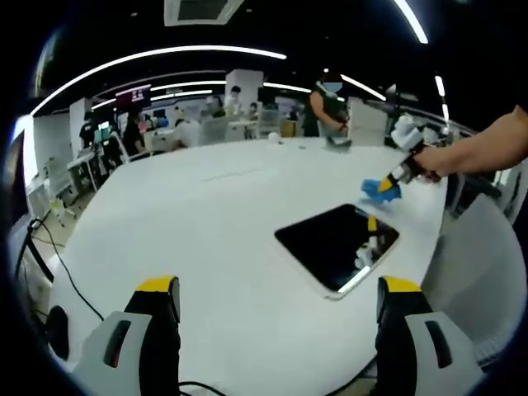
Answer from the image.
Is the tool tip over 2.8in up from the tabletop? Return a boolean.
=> True.
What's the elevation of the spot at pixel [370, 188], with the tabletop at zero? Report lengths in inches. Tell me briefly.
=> Its height is 1.8in.
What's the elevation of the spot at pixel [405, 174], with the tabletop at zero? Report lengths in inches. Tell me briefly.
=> It's 4.5in up.
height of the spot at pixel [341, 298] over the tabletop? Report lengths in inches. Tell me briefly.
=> Its height is 0.0in.
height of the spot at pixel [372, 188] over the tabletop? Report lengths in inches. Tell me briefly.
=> Its height is 1.8in.
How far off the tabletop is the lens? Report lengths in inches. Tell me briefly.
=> It's 8.0in up.
